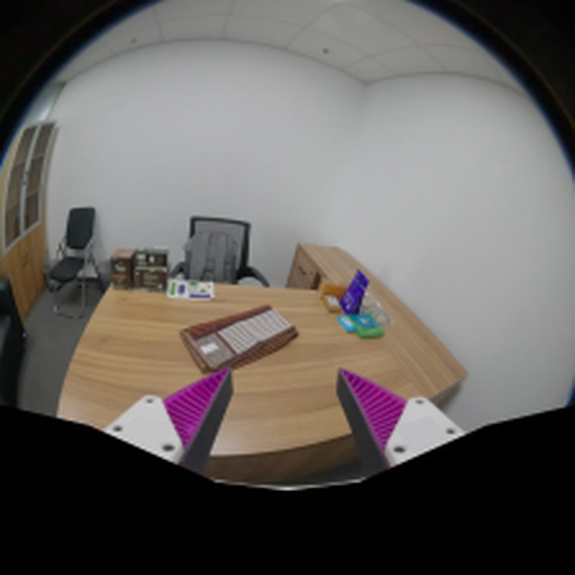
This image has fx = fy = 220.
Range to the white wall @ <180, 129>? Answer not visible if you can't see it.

1.31 meters.

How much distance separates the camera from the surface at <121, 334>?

0.54 meters.

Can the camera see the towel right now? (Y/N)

N.

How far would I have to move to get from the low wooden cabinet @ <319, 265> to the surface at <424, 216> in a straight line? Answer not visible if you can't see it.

0.79 meters.

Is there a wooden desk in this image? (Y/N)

Y.

